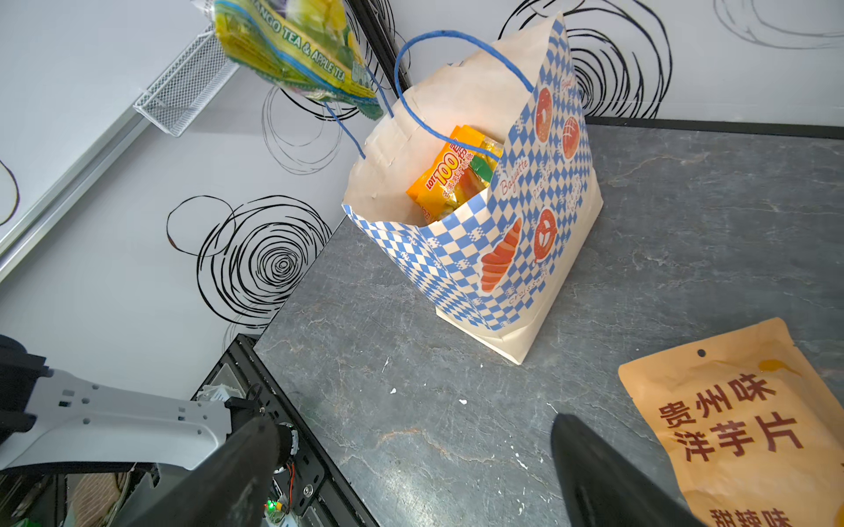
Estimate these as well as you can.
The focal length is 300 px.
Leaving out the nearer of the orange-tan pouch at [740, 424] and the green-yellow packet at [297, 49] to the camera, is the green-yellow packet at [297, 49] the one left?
no
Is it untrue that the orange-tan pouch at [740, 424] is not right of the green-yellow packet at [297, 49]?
yes
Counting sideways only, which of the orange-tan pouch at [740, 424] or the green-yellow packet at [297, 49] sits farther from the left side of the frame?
the orange-tan pouch
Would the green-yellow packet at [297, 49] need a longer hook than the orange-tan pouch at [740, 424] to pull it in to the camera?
no
